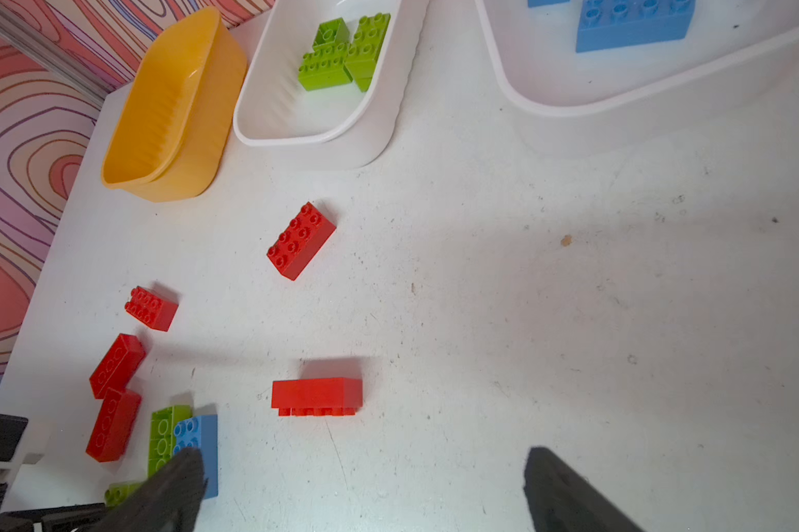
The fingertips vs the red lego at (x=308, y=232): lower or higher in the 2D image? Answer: Lower.
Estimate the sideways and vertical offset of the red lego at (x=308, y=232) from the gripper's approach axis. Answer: Left 43mm / down 27mm.
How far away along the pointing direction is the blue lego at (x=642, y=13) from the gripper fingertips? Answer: 215mm.
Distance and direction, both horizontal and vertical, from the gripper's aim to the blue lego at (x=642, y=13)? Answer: Right 192mm / up 126mm.
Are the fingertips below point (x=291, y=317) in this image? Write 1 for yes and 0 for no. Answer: 1.
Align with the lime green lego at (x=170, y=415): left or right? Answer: Left.
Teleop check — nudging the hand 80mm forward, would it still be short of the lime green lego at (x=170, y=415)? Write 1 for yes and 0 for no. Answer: 1
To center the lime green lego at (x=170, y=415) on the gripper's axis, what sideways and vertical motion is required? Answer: Left 177mm / down 178mm.
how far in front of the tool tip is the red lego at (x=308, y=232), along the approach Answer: 234mm.
